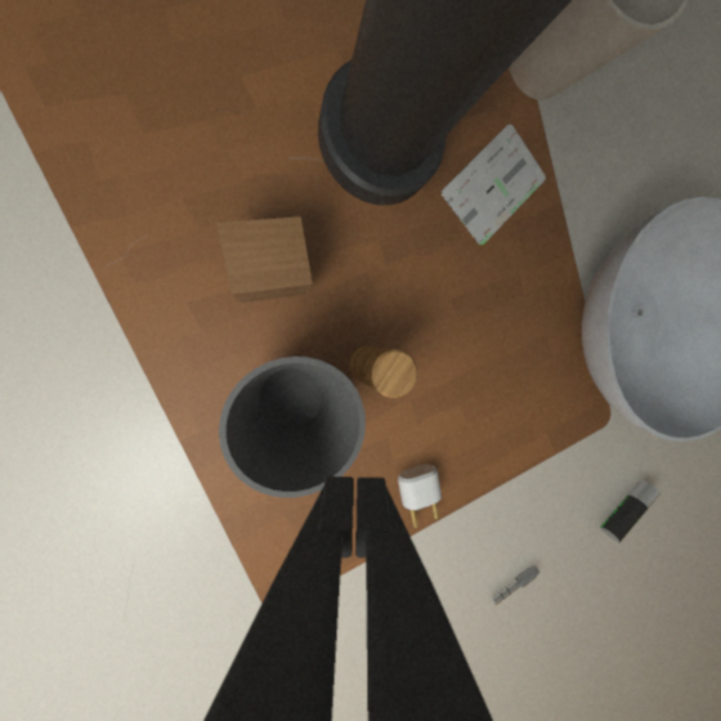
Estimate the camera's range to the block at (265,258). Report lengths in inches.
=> 6.7 inches
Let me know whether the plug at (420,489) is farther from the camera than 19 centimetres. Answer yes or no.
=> Yes
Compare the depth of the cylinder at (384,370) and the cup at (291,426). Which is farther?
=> The cup
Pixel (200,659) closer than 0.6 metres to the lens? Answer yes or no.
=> Yes
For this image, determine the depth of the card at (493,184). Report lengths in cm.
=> 25.5 centimetres
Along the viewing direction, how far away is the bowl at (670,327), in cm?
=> 31.2 centimetres
